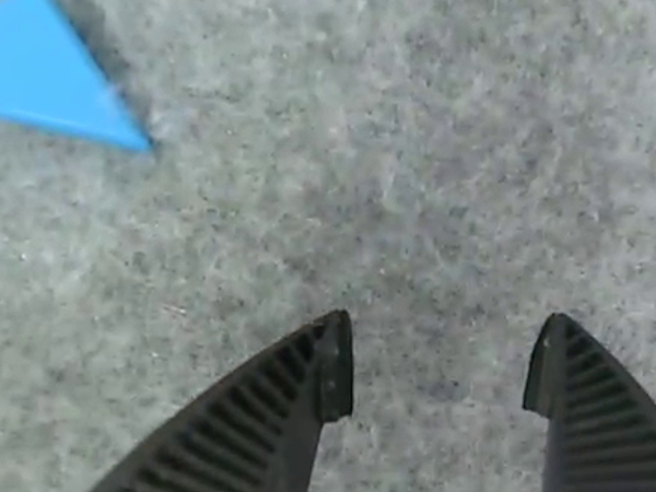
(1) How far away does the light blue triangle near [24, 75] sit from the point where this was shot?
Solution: about 4.8 in
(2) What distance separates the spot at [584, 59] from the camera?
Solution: about 5.3 in
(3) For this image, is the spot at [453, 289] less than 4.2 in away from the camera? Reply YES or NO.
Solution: NO
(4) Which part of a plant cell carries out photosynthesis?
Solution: The chloroplast
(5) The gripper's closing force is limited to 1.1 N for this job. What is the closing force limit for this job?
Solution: The closing force limit is 1.1 N.
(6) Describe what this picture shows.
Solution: Two dark, ridged gripper fingers are open over a speckled grey surface, with the pointed corner of a flat blue object at the upper left.
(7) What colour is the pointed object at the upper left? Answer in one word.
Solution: Blue
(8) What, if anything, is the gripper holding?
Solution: The gripper is not holding anything.
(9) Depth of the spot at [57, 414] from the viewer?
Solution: about 5.3 in
